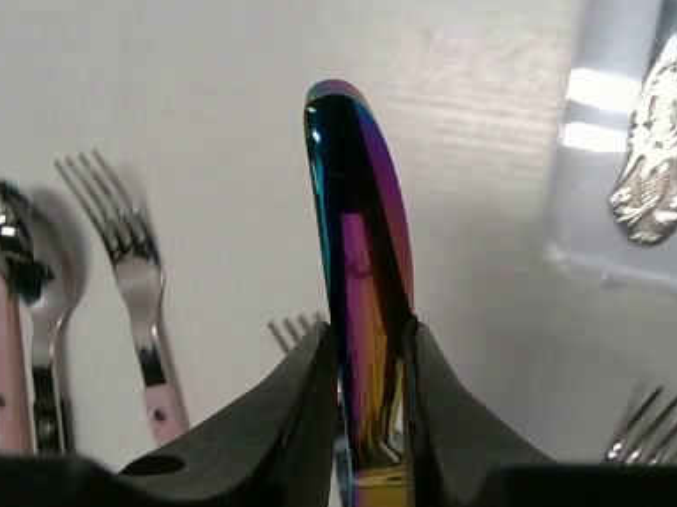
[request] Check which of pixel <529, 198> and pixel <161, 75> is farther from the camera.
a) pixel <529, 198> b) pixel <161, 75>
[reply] b
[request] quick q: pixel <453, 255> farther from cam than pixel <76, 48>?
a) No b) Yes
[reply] a
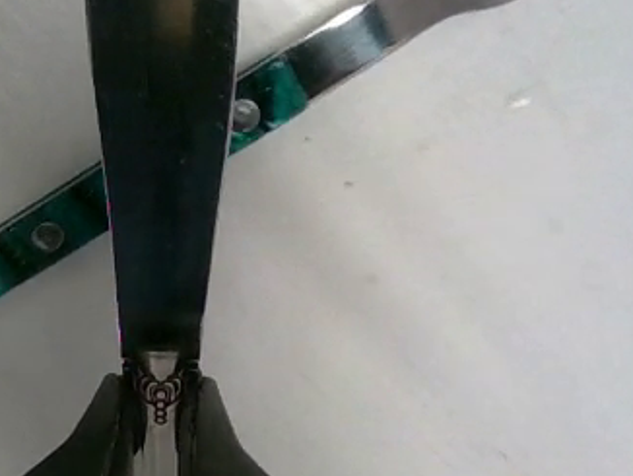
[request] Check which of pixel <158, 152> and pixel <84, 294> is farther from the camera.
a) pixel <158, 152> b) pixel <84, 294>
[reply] b
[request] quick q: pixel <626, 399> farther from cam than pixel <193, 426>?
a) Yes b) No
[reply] a
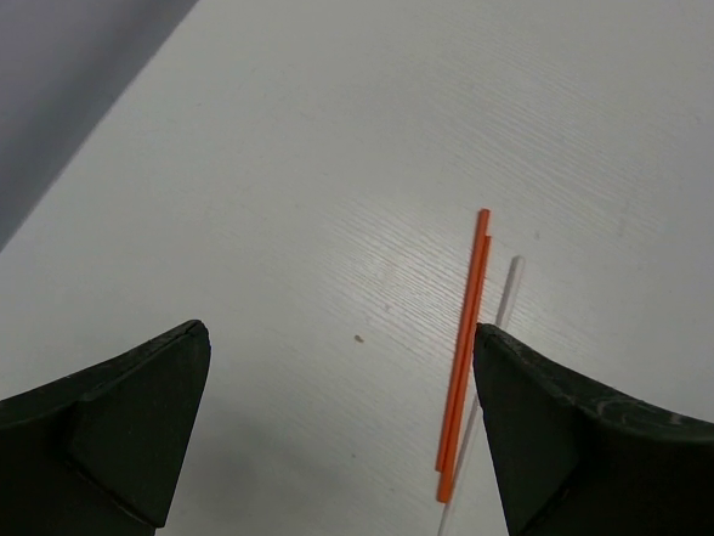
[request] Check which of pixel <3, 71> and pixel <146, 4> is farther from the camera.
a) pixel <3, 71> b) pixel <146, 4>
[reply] b
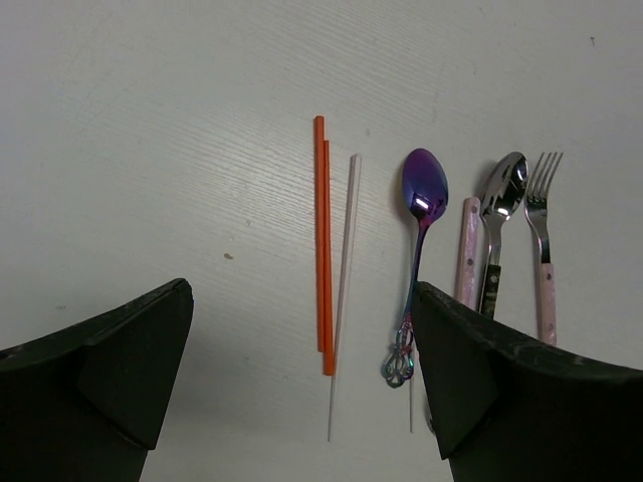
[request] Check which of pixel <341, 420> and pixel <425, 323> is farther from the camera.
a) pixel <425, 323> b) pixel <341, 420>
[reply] b
